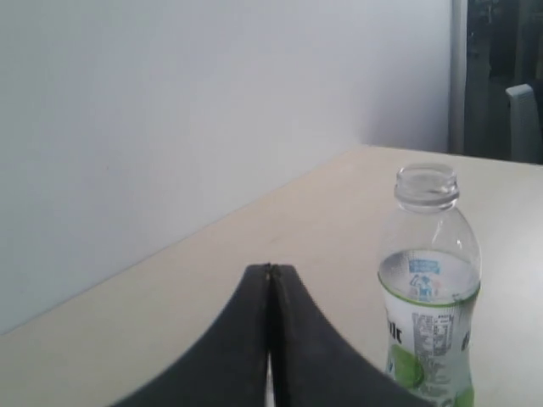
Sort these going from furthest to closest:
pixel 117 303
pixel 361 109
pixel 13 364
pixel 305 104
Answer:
1. pixel 361 109
2. pixel 305 104
3. pixel 117 303
4. pixel 13 364

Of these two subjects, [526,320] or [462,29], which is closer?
[526,320]

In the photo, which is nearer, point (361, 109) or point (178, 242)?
point (178, 242)

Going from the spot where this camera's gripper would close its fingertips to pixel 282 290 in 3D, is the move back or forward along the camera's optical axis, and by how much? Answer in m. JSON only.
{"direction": "back", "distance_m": 0.021}

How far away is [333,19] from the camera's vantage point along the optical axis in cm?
88.7

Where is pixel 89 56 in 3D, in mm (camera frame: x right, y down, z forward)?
(-236, -168, 551)

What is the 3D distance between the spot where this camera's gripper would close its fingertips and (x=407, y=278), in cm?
19.2

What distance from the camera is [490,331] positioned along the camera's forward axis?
0.442 metres

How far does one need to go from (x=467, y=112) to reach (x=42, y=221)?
1.313 meters

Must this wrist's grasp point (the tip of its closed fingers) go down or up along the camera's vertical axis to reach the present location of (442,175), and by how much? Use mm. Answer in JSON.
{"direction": "up", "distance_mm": 38}

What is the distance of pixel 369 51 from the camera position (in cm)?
100.6

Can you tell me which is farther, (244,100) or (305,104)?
(305,104)

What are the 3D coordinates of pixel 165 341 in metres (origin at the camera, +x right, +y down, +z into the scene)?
(-0.123, 0.185, 0.497)

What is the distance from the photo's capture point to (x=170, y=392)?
0.061 m

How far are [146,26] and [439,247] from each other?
0.505 metres

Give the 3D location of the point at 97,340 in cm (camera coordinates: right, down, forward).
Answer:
(-21.1, 19.1, 51.5)

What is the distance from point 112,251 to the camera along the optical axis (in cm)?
63.1

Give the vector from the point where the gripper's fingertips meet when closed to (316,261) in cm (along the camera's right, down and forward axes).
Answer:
(6.5, 8.0, 48.5)

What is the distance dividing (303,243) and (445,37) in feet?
3.131

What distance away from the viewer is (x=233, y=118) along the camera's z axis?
748 millimetres

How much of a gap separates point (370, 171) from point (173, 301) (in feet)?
1.664

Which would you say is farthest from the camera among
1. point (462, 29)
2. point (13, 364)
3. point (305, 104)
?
point (462, 29)

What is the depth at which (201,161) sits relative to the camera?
2.344 ft

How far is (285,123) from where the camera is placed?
2.785 feet

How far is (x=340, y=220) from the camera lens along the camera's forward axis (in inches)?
27.92

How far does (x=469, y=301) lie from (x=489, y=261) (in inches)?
12.15

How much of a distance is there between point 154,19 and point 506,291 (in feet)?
1.914
